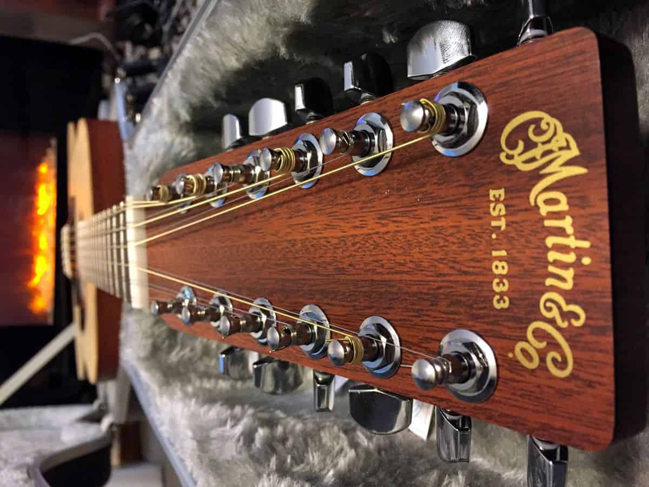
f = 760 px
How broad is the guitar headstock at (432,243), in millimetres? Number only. 90
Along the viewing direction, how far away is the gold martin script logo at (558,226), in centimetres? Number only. 17.0
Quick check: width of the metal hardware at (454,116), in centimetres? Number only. 1.8
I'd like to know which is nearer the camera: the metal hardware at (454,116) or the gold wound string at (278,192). metal hardware
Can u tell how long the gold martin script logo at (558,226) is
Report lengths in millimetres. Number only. 60
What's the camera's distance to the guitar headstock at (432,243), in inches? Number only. 7.9
